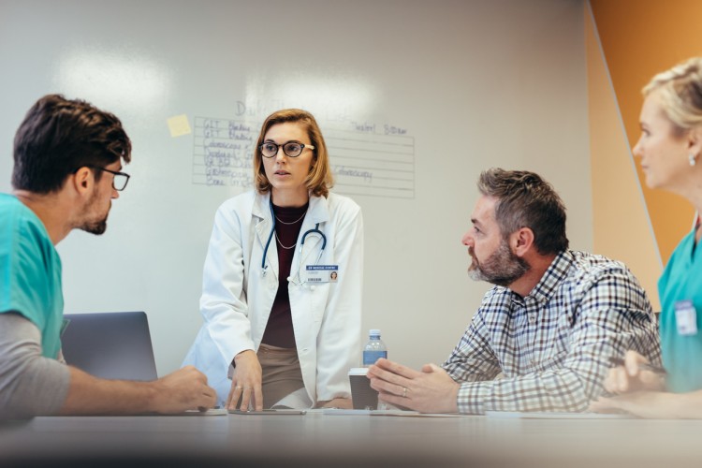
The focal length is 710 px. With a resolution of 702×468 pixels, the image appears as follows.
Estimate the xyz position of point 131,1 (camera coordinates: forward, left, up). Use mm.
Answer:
(2977, 920, 974)

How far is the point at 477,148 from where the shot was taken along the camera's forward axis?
11.3ft

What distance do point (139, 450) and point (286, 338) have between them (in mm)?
1722

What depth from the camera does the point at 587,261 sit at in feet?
5.08

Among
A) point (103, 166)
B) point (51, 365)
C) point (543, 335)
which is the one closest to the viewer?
point (51, 365)

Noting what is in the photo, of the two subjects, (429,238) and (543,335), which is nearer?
(543,335)

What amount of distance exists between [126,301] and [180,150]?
0.66m

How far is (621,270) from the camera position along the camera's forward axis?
4.82 feet

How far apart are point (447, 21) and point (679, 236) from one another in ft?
4.83

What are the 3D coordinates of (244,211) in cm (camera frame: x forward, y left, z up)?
(210, 31, 7)

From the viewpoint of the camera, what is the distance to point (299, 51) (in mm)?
3219

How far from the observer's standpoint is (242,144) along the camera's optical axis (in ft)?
9.97

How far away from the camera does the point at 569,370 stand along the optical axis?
1291 millimetres

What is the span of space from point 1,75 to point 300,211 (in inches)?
57.2

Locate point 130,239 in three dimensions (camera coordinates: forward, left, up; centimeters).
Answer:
(286, 89, -2)

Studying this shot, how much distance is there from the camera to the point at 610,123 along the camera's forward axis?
348 cm

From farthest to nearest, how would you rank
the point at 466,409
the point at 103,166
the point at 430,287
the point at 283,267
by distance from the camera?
the point at 430,287, the point at 283,267, the point at 466,409, the point at 103,166

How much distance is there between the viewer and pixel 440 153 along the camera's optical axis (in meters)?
3.39

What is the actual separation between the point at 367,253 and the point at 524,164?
0.96 meters

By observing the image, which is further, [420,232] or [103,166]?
[420,232]

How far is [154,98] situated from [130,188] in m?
0.40

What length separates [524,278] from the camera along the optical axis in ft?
5.23
